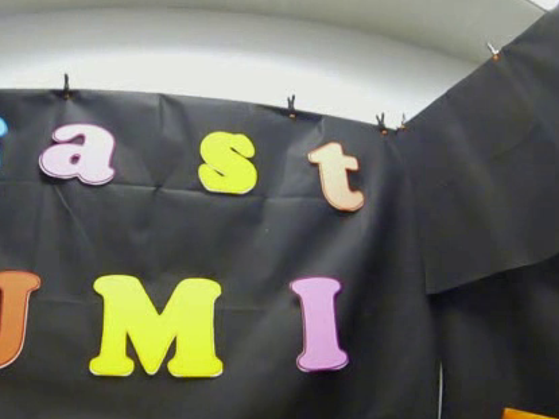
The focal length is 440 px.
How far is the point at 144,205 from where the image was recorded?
1.107m

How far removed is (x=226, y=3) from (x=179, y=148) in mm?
1591

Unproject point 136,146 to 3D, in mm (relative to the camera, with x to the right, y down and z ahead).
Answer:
(-397, -216, 1185)

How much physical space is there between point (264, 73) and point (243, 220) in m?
1.174

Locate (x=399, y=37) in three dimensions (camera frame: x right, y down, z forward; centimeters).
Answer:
(86.6, -125.3, 250.4)

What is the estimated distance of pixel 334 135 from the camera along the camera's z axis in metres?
1.416

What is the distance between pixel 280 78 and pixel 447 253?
1.277 meters

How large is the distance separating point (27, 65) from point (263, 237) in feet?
4.936

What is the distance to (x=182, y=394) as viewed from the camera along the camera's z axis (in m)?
0.917

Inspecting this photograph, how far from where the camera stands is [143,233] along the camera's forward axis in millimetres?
1070

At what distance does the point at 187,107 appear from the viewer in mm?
1317

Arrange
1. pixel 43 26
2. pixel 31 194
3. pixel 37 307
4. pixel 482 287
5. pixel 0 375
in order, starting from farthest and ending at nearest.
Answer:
pixel 43 26, pixel 482 287, pixel 31 194, pixel 37 307, pixel 0 375

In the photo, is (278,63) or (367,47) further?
(367,47)

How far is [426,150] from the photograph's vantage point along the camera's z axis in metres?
1.360

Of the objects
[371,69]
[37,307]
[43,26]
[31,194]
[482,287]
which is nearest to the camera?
[37,307]

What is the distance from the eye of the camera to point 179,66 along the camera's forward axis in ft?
6.395

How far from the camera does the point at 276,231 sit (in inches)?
47.41

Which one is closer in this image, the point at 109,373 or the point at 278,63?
the point at 109,373

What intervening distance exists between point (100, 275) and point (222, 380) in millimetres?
428

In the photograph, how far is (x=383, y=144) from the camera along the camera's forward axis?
1400 mm

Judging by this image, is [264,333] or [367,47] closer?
[264,333]

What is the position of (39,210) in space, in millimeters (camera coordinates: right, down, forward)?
(-613, -13, 992)

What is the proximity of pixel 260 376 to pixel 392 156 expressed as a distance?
0.871m
